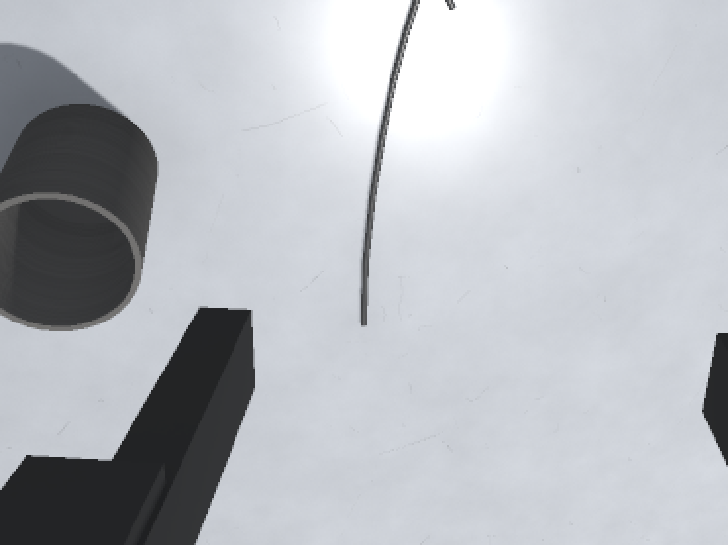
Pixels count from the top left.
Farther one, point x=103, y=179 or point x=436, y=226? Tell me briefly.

Point x=436, y=226.

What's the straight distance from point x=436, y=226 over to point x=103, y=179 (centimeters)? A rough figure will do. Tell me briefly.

About 21 centimeters apart.

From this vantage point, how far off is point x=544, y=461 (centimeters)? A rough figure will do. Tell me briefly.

Maybe 64 centimeters.

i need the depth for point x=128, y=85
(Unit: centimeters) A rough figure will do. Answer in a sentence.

I'd say 43 centimeters.

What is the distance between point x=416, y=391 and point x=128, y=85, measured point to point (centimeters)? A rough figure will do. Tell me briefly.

Somewhere around 28 centimeters.

